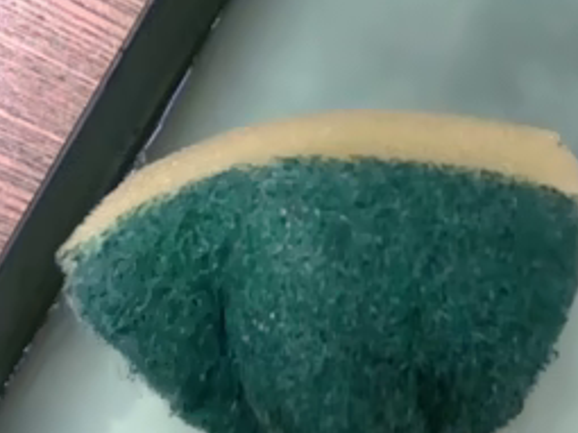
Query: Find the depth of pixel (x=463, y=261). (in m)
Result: 0.074m
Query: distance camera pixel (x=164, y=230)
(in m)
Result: 0.077m
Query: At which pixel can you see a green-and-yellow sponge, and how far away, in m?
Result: (x=329, y=304), 0.074m
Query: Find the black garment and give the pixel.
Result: Not in view
